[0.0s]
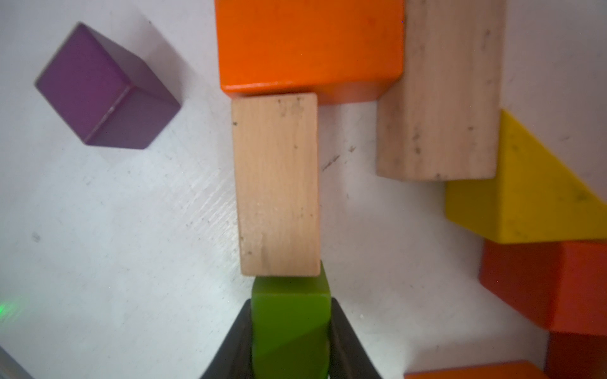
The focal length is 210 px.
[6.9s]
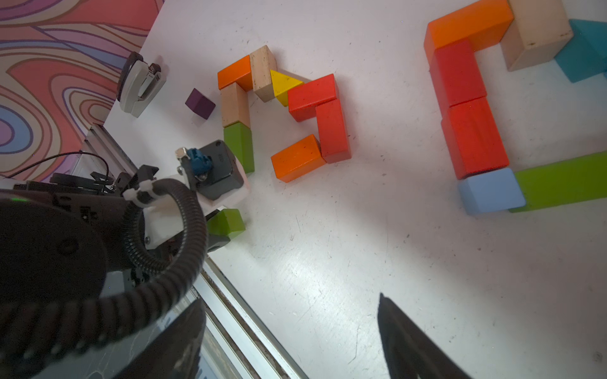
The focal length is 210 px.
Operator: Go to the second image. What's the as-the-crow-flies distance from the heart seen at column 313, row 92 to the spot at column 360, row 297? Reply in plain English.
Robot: ~22.5cm
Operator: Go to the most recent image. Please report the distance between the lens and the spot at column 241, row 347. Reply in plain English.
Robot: 26.8cm from the camera.
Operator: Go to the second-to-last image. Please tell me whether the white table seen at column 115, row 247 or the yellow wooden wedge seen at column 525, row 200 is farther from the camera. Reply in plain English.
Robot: The white table is the more distant one.
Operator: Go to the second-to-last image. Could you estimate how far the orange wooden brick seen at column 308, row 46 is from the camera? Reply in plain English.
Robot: 6.8cm.
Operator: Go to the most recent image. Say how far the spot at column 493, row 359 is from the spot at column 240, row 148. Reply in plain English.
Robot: It comes to 32.6cm.
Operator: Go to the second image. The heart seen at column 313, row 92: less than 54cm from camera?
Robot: yes
